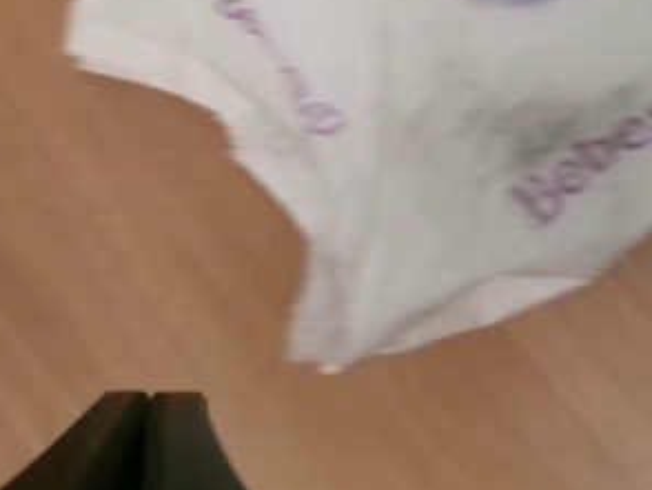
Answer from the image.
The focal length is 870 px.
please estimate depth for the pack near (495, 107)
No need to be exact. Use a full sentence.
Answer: Relative to the camera, the pack near (495, 107) sits at a depth of 16 cm.
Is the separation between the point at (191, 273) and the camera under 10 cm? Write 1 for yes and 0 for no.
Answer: 0
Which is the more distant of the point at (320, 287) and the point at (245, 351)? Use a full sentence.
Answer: Comparing the point at (320, 287) with the point at (245, 351), the object at greater depth is the point at (245, 351).
